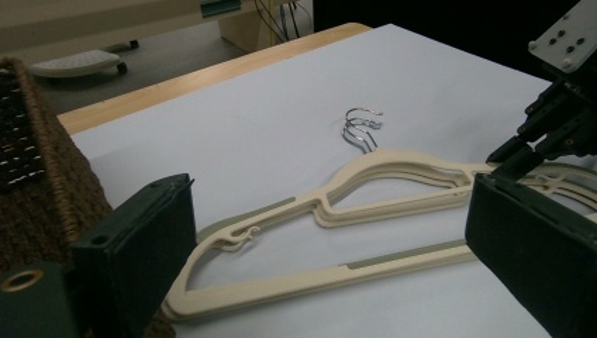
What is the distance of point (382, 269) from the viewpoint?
25.0 cm

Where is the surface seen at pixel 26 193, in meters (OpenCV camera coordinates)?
(-0.267, 0.024, 0.296)

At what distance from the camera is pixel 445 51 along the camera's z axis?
0.564 meters

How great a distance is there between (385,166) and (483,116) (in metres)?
0.194

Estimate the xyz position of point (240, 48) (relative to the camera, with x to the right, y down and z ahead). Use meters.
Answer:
(-0.381, -0.780, 1.974)

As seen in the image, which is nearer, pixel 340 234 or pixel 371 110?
pixel 340 234

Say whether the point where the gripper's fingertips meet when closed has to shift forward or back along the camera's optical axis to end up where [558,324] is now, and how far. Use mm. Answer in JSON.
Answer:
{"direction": "back", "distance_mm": 47}

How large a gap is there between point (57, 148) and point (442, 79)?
19.74 inches

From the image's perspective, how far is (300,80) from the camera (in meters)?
0.478

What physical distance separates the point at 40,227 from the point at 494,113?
1.777 ft

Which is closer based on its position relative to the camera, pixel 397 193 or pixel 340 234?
pixel 340 234

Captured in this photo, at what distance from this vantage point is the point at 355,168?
1.077ft

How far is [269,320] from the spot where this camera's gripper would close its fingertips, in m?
0.155

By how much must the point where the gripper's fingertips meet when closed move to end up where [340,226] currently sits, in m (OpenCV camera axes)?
(0.029, 0.046, 0.172)

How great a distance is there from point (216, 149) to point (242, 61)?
0.272 metres

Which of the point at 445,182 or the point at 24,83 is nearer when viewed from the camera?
the point at 24,83

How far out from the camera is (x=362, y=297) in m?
0.238

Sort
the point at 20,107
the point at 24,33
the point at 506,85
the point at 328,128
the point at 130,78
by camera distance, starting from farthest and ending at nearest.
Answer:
the point at 130,78, the point at 24,33, the point at 506,85, the point at 328,128, the point at 20,107

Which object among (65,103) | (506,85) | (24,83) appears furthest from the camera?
(65,103)

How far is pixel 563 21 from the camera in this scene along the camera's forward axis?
250 millimetres

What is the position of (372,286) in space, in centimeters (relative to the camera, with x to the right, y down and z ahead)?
(5.9, 9.4, 24.4)

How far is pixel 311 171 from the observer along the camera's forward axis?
33.7 centimetres

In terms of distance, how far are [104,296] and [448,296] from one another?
249 millimetres

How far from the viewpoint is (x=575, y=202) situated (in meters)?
0.308

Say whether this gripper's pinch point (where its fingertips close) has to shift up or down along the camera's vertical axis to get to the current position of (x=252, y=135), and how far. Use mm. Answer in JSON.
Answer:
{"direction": "up", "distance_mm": 48}

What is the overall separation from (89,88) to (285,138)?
5.572 feet

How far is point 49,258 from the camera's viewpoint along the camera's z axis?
0.251 m
